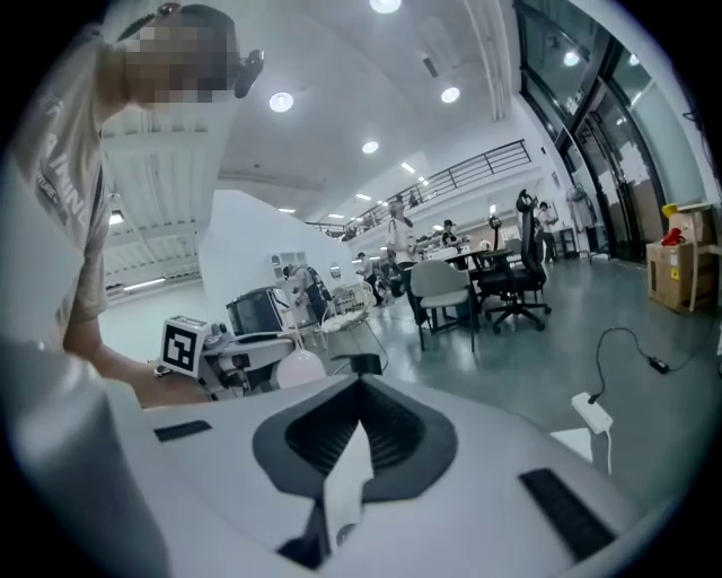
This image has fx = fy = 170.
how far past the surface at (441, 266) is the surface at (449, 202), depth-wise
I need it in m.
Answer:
3.33
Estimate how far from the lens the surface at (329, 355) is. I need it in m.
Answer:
1.99
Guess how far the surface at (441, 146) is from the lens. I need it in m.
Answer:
4.43
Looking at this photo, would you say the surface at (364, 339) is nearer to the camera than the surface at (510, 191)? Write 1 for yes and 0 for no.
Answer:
1
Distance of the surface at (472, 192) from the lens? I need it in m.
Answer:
4.04
